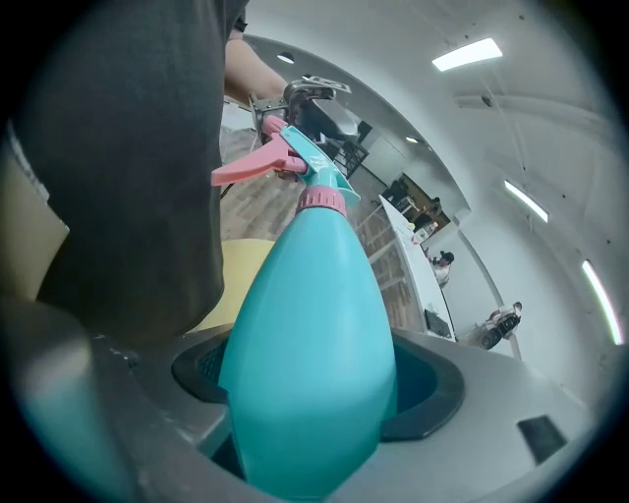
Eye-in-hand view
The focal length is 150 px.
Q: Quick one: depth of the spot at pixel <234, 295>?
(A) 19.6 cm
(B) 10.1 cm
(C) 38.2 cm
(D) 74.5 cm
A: C
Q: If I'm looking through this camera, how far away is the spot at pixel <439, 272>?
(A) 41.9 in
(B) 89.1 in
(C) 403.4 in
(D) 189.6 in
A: B
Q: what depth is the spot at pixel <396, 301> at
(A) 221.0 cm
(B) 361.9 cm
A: A
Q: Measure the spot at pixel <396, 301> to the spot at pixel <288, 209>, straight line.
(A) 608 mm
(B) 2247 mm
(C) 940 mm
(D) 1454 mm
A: B
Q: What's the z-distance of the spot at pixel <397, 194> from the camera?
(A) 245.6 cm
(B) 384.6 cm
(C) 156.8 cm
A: B
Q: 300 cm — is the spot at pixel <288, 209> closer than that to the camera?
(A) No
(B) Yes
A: B
